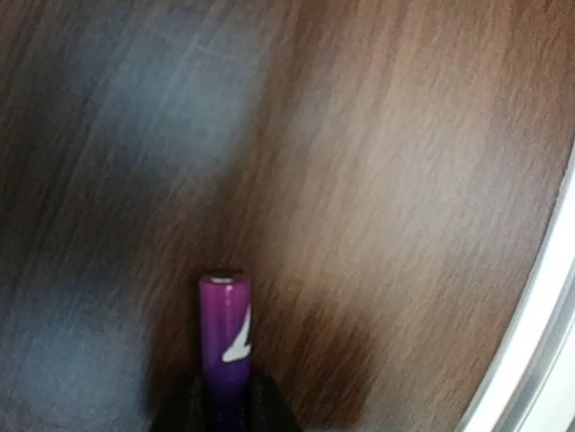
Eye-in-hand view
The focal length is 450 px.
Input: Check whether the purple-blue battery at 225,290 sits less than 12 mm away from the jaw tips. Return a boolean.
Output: false
